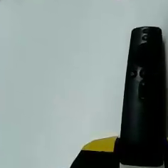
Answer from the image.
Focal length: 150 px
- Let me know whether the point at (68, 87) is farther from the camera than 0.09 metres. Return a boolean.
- True
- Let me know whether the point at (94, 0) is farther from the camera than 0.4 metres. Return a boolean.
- False
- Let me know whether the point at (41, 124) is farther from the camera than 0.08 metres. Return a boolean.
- True
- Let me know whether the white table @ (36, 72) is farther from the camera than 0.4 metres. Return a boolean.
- False
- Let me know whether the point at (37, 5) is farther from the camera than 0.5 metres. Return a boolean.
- False
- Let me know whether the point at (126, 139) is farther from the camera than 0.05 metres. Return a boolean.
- True
